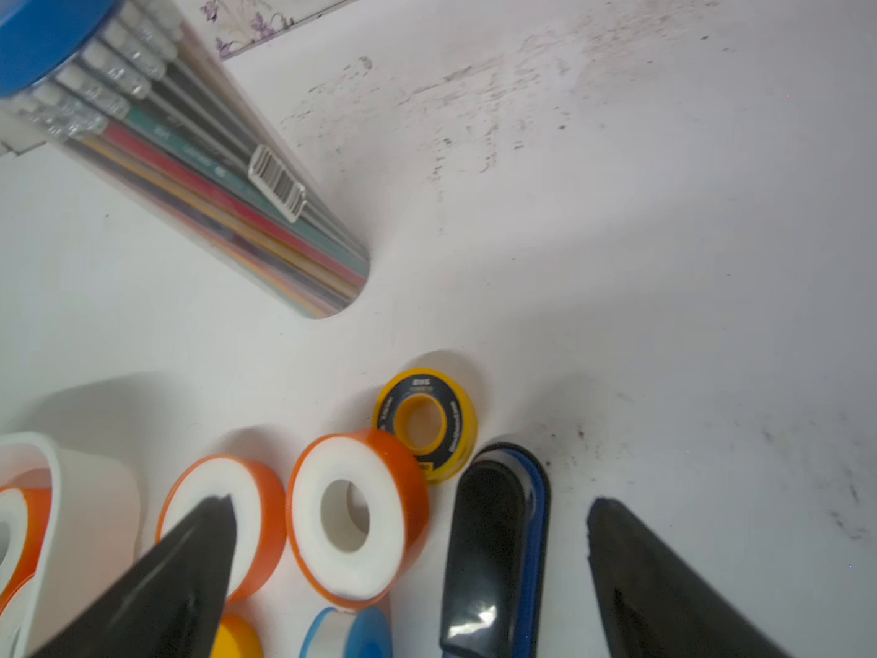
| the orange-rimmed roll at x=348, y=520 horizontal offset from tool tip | left 2.9 centimeters |
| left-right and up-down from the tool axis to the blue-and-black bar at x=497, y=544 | right 3.5 centimeters, down 6.1 centimeters |
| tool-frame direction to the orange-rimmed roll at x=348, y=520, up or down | down |
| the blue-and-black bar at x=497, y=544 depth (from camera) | 15.3 centimeters |
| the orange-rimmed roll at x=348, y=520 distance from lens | 22.1 centimeters |
